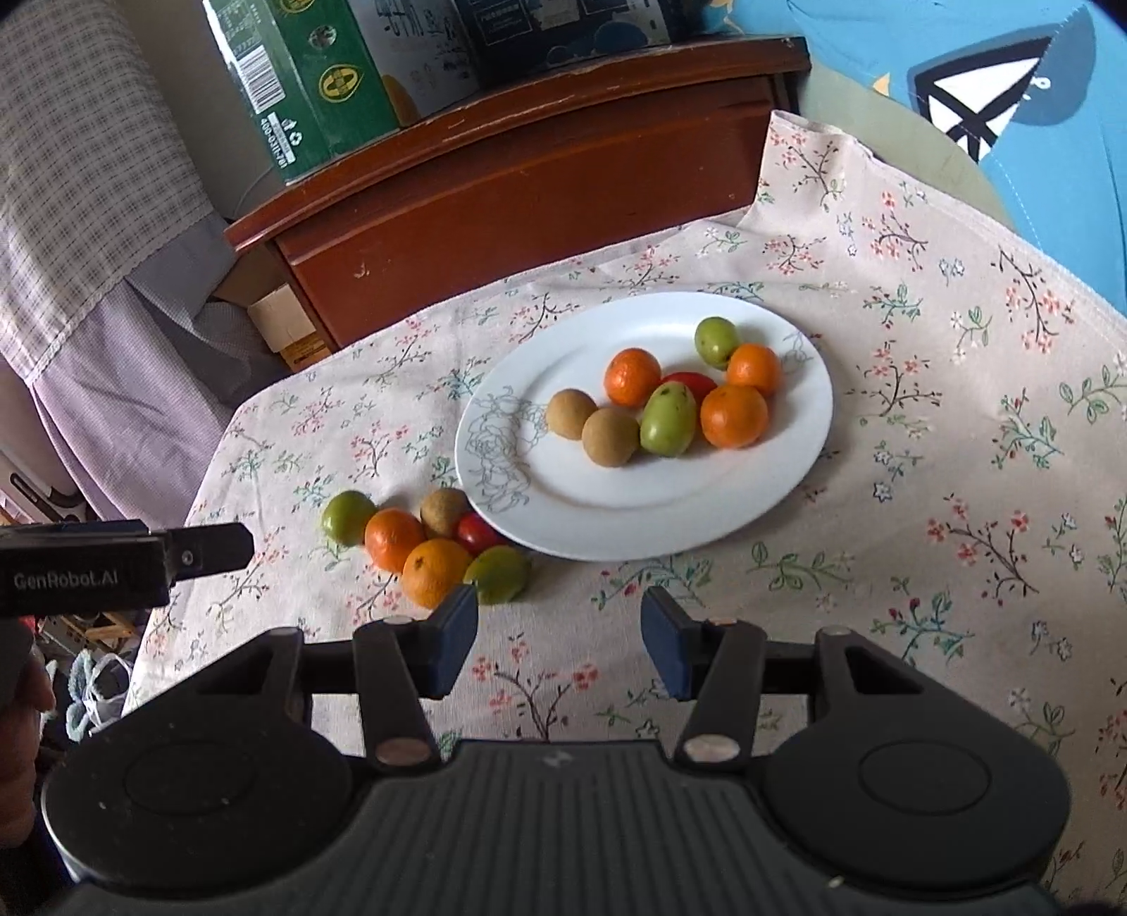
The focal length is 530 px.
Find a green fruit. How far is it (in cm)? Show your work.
Position in the image: (670, 409)
Edge pixels: (660, 455), (679, 382)
Span in pixels = √((679 - 660)² + (455 - 382)²) = 75 px
Real span ≈ 3.6 cm
Distance = focal length × real span / span in pixels = 530 × 3.6 / 75 = 25.4 cm
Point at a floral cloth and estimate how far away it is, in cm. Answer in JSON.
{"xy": [956, 523], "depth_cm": 17.9}
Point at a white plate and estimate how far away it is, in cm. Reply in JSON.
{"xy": [530, 481], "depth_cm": 26.8}
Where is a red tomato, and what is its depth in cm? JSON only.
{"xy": [475, 535], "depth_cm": 24.6}
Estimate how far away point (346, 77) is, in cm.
27.8
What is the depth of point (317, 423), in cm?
40.3
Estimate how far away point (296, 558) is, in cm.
29.9
